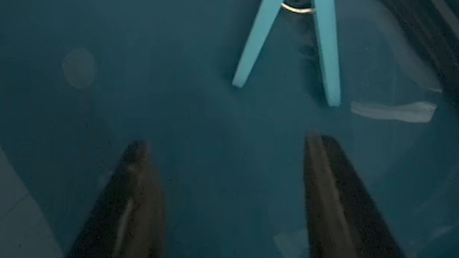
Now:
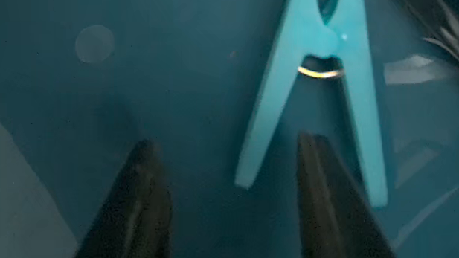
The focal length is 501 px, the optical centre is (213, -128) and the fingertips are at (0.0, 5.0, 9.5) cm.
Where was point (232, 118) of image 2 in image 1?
[232, 40]
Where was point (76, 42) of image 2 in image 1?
out of view
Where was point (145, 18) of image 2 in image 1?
out of view
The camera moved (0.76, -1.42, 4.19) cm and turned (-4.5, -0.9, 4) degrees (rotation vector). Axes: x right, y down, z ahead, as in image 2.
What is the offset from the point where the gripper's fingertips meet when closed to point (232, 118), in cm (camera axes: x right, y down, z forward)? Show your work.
Match in image 1: (232, 40)
Lens distortion: small
Without the rotation = (232, 40) rotated by (4.5, 0.9, -4) degrees = (249, -5)
Parallax in y = -5 - 118 = -123 px
Pixels from centre = -5 - (-128) = 123 px
Depth = (focal length × move down - pixels from centre × move ahead) / parallax = (501 × (-1.42) - 123 × 4.19) / (-123) = (-711.42 - 515.37) / (-123) = -1226.79 / (-123) = 10.0 cm
Right of the camera ≈ 0.4 cm
Down from the camera ≈ 4.6 cm
From the fingertips = (right, down, depth) - fingertips = (0.4, 4.6, 10.0) - (0.0, 5.0, 9.5) = (0.4, -0.4, 0.5) cm
If I closed now, would that point be between the fingertips? maybe
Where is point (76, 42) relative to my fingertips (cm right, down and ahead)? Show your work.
Match in image 1: out of view, so can't triangulate
Depth ≈ 10.6 cm
Right of the camera ≈ -2.9 cm
Down from the camera ≈ 3.4 cm
From the fingertips = (right, down, depth) - fingertips = (-2.9, 3.4, 10.6) - (0.0, 5.0, 9.5) = (-2.9, -1.6, 1.1) cm
If I closed now, would that point be between the fingertips? no
